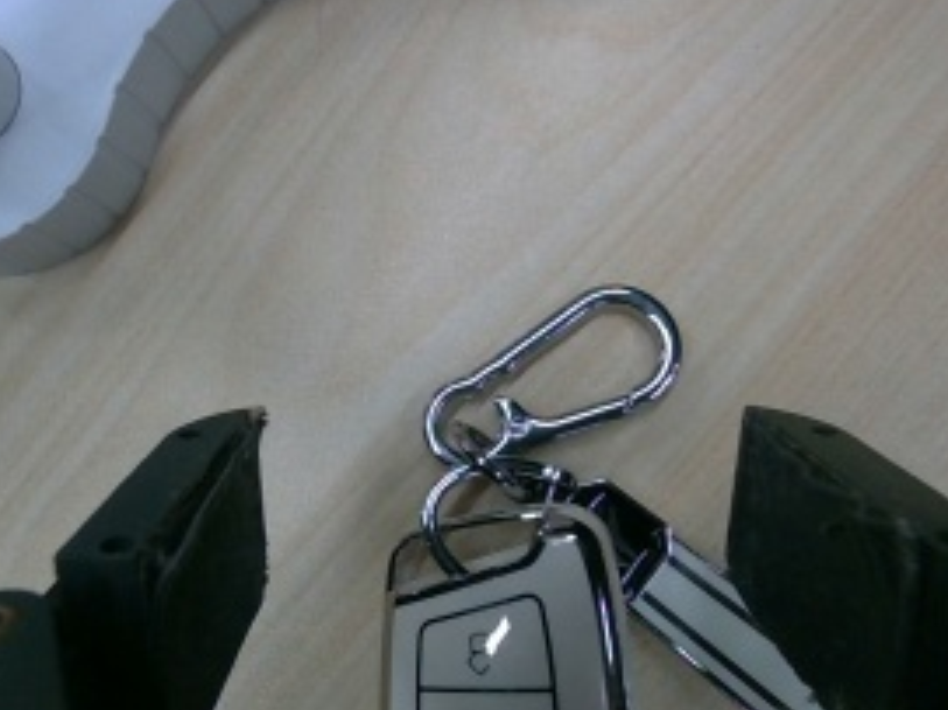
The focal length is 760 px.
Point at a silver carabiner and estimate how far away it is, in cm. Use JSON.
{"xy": [529, 428], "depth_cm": 13.1}
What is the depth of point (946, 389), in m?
0.128
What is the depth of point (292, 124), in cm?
14.2
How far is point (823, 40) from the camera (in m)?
0.134
